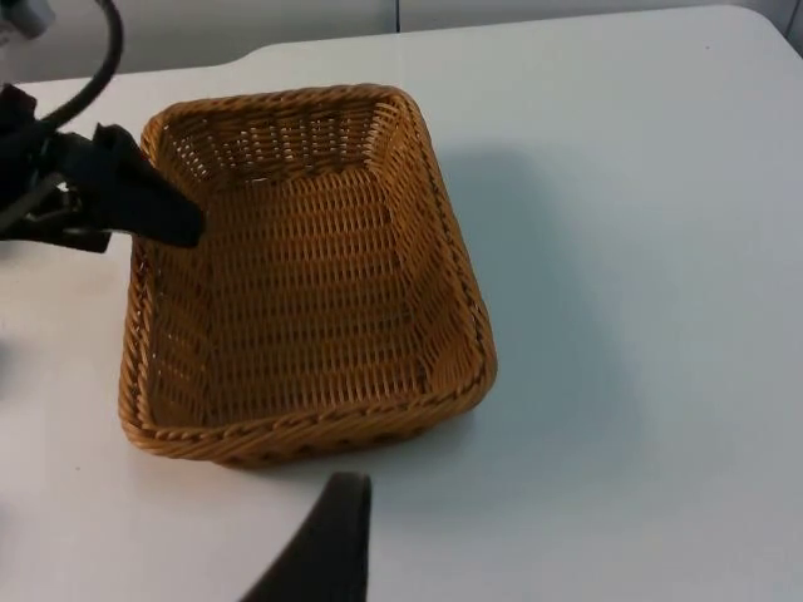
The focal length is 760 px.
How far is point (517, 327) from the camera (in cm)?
50.3
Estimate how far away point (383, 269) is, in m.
0.535
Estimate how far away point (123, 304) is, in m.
0.528
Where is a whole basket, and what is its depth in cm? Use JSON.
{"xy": [303, 277], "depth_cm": 53.1}
